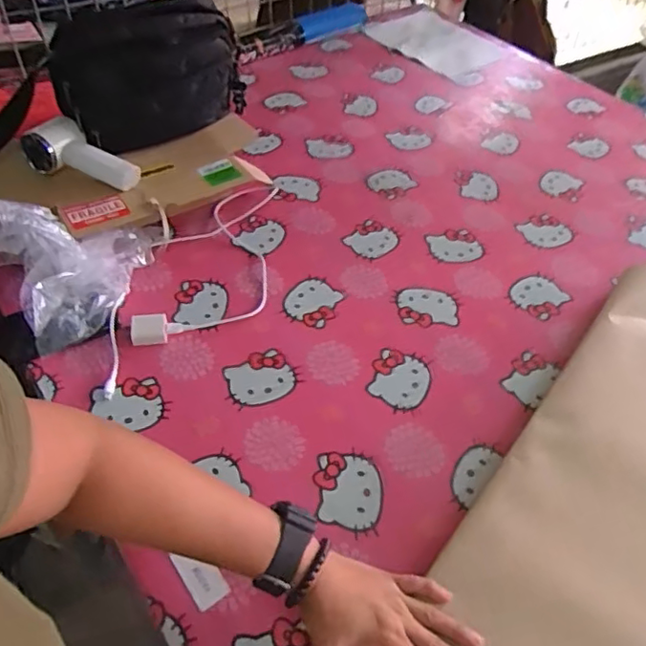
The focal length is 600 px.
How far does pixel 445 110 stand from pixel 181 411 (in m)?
0.818

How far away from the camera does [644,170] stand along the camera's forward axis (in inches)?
41.93

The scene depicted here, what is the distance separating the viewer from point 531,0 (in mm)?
1649

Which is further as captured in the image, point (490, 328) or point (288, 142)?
point (288, 142)

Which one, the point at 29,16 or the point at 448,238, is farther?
the point at 29,16

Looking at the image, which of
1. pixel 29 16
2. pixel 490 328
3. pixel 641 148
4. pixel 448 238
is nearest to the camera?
pixel 490 328

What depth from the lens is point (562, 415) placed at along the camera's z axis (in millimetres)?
644

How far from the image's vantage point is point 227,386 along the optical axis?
702 millimetres

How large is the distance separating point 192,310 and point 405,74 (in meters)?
0.780

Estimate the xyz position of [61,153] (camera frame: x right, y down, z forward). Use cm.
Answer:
(-36.1, -23.4, 83.0)

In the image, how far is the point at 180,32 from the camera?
0.836 meters

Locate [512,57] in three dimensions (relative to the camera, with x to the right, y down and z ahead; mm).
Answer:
(447, -625, 1415)

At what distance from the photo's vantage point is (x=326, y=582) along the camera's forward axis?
464mm

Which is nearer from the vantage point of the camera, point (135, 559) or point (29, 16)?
point (135, 559)

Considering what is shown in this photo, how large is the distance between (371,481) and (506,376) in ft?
0.734

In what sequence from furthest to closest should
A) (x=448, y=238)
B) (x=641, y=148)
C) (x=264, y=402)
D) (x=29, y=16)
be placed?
(x=29, y=16) > (x=641, y=148) > (x=448, y=238) > (x=264, y=402)

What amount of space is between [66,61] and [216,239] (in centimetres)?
30.5

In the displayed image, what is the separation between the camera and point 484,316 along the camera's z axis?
2.608 ft

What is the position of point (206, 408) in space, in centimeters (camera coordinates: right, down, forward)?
(-13.2, 9.7, 68.1)

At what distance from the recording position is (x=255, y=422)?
0.671 meters

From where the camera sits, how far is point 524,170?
3.417 ft

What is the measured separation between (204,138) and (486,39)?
88.9cm

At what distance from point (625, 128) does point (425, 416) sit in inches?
31.67
